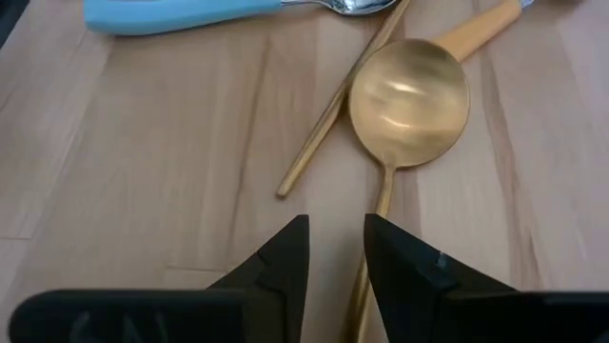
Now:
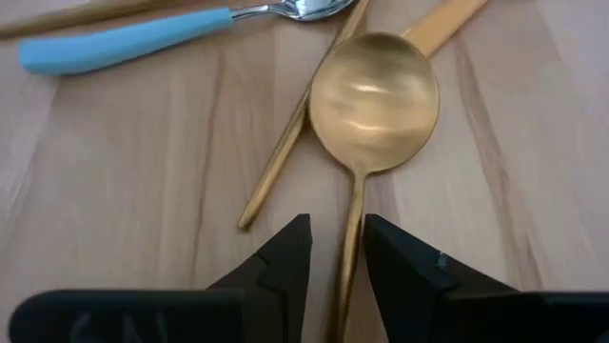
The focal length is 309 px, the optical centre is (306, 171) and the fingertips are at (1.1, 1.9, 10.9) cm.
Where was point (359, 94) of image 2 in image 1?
[396, 93]
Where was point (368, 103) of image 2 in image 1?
[404, 102]
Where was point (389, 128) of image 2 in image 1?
[421, 127]
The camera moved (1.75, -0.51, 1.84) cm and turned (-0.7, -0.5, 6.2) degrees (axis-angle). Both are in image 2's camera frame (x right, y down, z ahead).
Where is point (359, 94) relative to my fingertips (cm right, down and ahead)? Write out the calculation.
In image 1: (396, 93)
Lens distortion: small
Without the rotation = (396, 93) rotated by (0.7, 0.5, -6.2) degrees = (390, 79)
Shift in x = 390 - 359 = 31 px
Pixels from centre = 390 - 306 = 84 px
Depth = (focal length × move right - pixels from centre × move ahead) / shift = (309 × 1.75 - 84 × 1.84) / 31 = (540.75 - 154.56) / 31 = 386.19 / 31 = 12.5 cm
Right of the camera = (x - centre x) × depth / focal length = (359 - 306) × 12.5 / 309 = 2.1 cm
Down from the camera = (y - centre y) × depth / focal length = (94 - 171) × 12.5 / 309 = -3.1 cm
Offset = (right, down, depth) - fingertips = (2.1, -3.1, 12.5) - (1.1, 1.9, 10.9) = (1.0, -5.0, 1.6) cm
Between the fingers? no
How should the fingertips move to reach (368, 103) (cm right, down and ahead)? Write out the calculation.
In image 1: (404, 102)
Lens distortion: small
Without the rotation = (404, 102) rotated by (0.7, 0.5, -6.2) degrees = (399, 87)
Shift in x = 399 - 368 = 31 px
Pixels from centre = 399 - 306 = 93 px
Depth = (focal length × move right - pixels from centre × move ahead) / shift = (309 × 1.75 - 93 × 1.84) / 31 = (540.75 - 171.12) / 31 = 369.63 / 31 = 11.9 cm
Right of the camera = (x - centre x) × depth / focal length = (368 - 306) × 11.9 / 309 = 2.4 cm
Down from the camera = (y - centre y) × depth / focal length = (103 - 171) × 11.9 / 309 = -2.6 cm
Offset = (right, down, depth) - fingertips = (2.4, -2.6, 11.9) - (1.1, 1.9, 10.9) = (1.3, -4.5, 1.0) cm
Between the fingers? no
